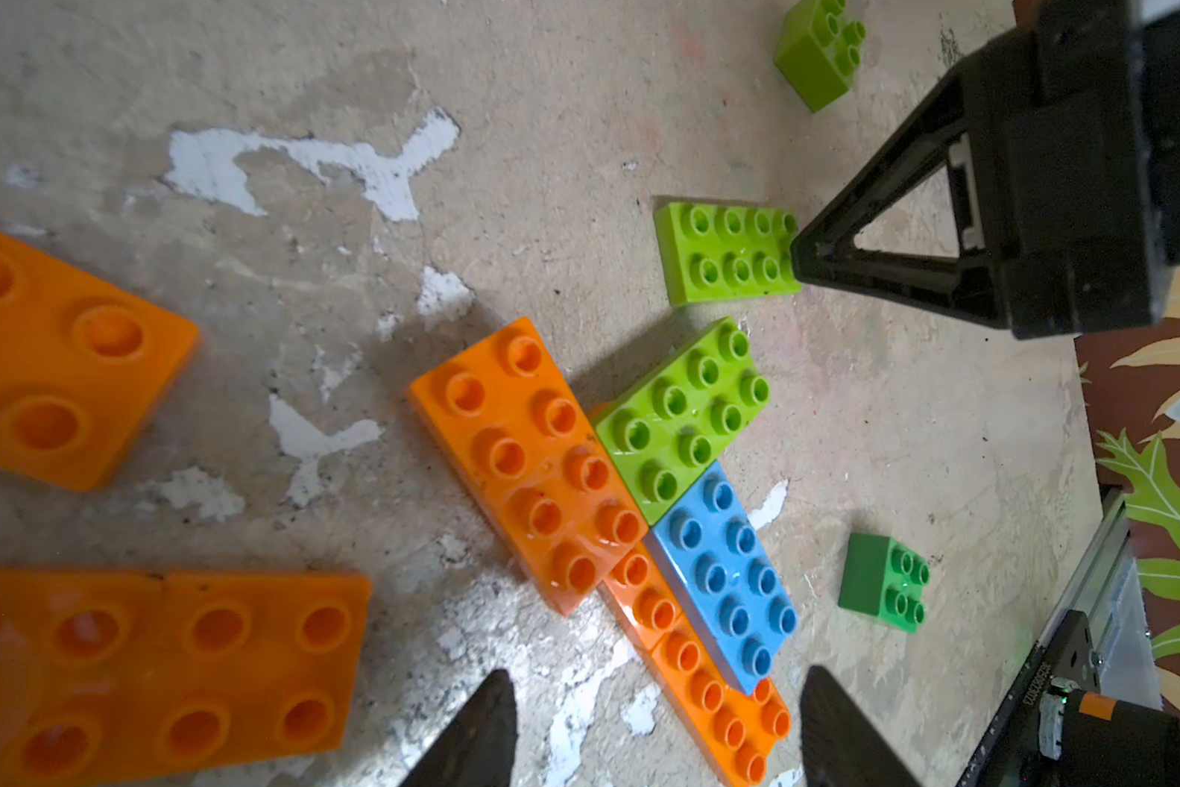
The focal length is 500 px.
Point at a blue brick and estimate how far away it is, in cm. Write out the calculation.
Position in the image: (702, 543)
Edge pixels: (679, 500), (772, 663)
Size in pixels = √((772 − 679)² + (663 − 500)²) = 188 px
Actual size ≈ 6.0 cm
Distance from the camera = focal length × actual size ÷ size in pixels = 500 × 6.0 ÷ 188 = 16.0 cm
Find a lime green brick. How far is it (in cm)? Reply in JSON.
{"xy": [821, 39], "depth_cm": 21.0}
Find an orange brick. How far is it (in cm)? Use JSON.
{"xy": [121, 676], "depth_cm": 8.4}
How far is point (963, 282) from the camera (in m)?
0.145
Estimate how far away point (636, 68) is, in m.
0.174
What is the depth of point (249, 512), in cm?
10.4
